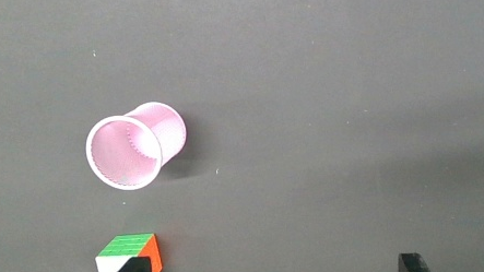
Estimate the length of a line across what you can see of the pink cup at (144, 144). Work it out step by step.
Real span: about 12.4 cm
Edge pixels: (89, 165), (185, 130)
Apparent span = sqrt((185 - 89)^2 + (165 - 130)^2) = 102 px
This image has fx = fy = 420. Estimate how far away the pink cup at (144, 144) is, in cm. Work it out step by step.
Depth = focal length * real span / apparent span = 420 * 12.4 / 102 = 51.1 cm
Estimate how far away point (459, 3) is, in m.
0.513
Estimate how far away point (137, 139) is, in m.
0.567
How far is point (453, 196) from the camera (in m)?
0.572
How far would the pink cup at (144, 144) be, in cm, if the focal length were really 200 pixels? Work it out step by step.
Depth = focal length * real span / apparent span = 200 * 12.4 / 102 = 24.3 cm
